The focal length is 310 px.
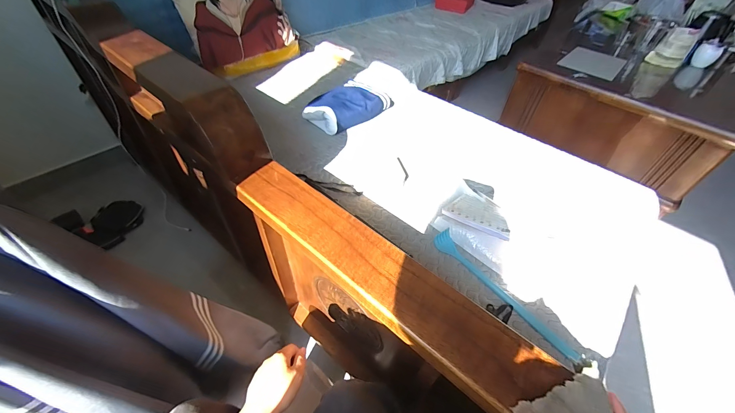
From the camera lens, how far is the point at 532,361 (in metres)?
0.388

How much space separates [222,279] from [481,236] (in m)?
0.948

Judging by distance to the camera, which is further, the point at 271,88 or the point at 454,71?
the point at 454,71

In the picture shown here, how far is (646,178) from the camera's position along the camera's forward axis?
1.157m

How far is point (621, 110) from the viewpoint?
1108 mm

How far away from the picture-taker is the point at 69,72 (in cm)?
110.9

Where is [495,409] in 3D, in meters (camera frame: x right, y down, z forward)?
(0.146, 0.232, 0.356)

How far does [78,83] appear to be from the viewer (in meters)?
1.142

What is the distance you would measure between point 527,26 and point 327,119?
1850mm

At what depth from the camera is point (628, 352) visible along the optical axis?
946 mm

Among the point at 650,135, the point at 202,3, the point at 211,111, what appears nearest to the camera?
the point at 211,111

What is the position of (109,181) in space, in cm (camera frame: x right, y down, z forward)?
(-117.6, -11.4, 142.1)

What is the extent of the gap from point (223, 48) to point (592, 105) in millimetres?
1325

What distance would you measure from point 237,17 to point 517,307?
116.8 centimetres

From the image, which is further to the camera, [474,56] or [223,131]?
[474,56]

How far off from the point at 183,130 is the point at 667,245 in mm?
1665

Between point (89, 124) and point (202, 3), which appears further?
point (89, 124)

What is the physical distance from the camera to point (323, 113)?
91.6 centimetres

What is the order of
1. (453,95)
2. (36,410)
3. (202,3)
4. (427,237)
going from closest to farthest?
(36,410) → (427,237) → (202,3) → (453,95)

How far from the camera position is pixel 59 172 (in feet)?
4.099

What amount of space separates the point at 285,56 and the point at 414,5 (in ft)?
3.329

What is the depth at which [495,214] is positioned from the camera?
720 mm

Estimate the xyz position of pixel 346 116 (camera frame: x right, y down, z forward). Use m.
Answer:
(-0.063, -0.271, 0.936)
